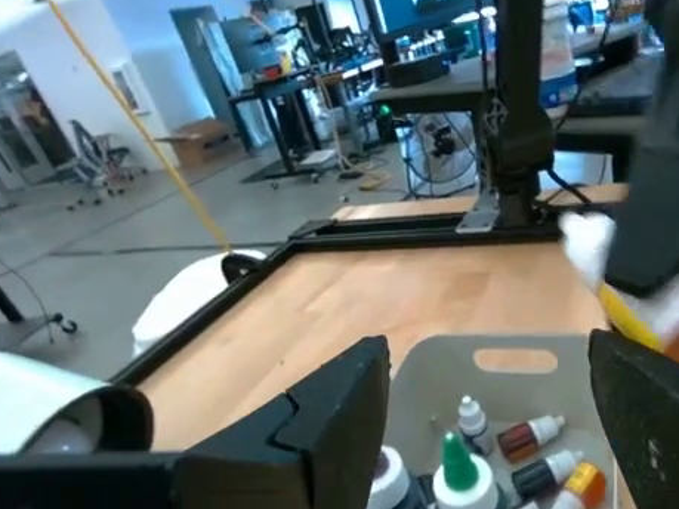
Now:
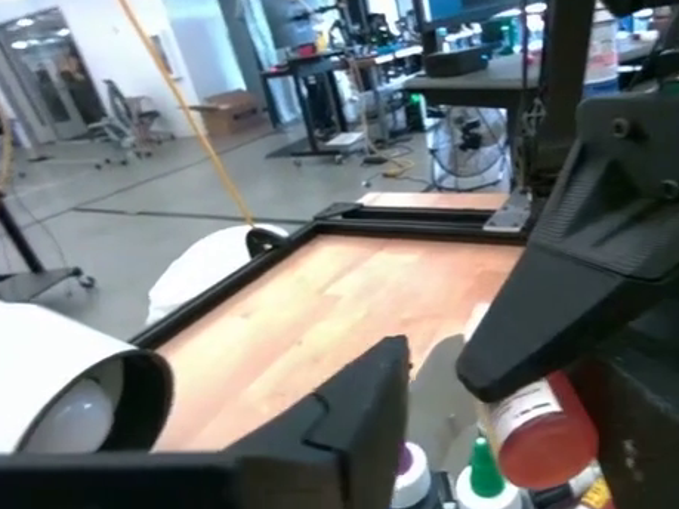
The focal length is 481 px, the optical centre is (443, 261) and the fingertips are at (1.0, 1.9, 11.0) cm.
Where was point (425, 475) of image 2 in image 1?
[402, 477]
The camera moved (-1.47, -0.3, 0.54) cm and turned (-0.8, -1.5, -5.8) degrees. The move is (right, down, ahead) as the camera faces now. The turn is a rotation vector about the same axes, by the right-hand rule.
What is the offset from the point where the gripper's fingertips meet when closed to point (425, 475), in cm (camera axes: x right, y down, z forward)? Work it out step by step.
Match in image 1: (402, 477)
Lens distortion: small
With the camera's turn undone = (402, 477) rotated by (0.8, 1.5, 5.8) degrees = (394, 464)
Shift in x = 394 - 425 = -31 px
Pixels from centre = 394 - 443 = -49 px
Depth = (focal length * move right - pixels from centre * move ahead) / shift = (481 * (-1.47) - (-49) * 0.54) / (-31) = (-707.07 - (-26.46)) / (-31) = -680.61 / (-31) = 22.0 cm
Right of the camera = (x - centre x) * depth / focal length = (425 - 443) * 22.0 / 481 = -0.8 cm
Down from the camera = (y - centre y) * depth / focal length = (475 - 261) * 22.0 / 481 = 9.8 cm
Offset = (right, down, depth) - fingertips = (-0.8, 9.8, 22.0) - (1.0, 1.9, 11.0) = (-1.8, 7.9, 11.0) cm
If I closed now, would that point be between the fingertips? no
